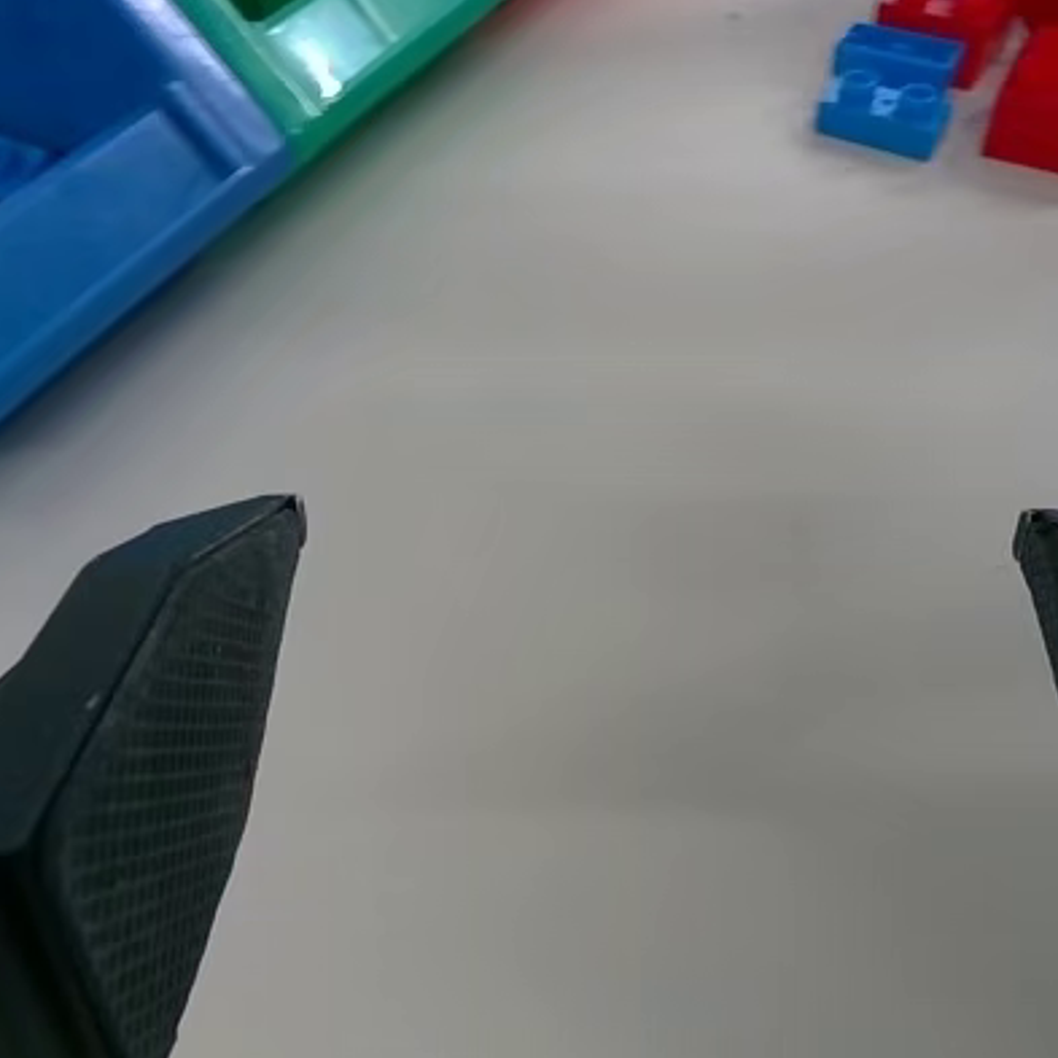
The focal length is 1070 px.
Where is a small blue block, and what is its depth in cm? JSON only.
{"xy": [895, 117], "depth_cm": 26.6}
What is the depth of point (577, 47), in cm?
31.6
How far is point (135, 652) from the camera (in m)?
0.067
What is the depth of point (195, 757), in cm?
7.5
